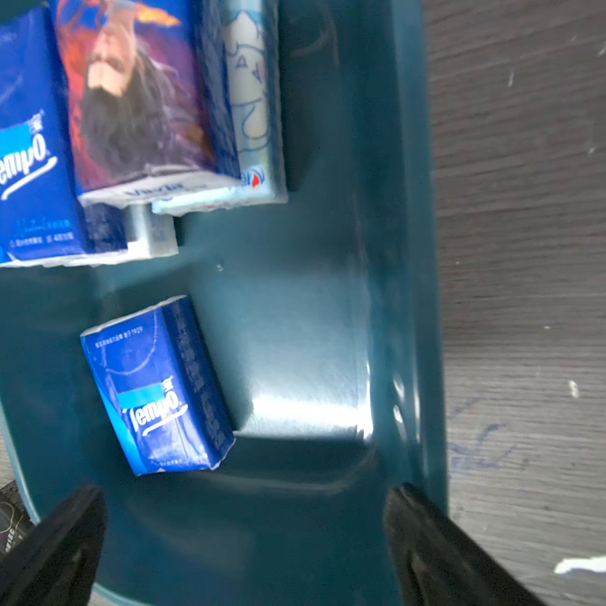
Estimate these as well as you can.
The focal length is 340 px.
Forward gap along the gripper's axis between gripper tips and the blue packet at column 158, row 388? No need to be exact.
approx. 2 inches
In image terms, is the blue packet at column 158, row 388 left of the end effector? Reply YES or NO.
YES
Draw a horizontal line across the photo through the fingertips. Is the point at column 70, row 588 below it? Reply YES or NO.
YES
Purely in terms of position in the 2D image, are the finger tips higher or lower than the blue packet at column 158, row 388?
lower
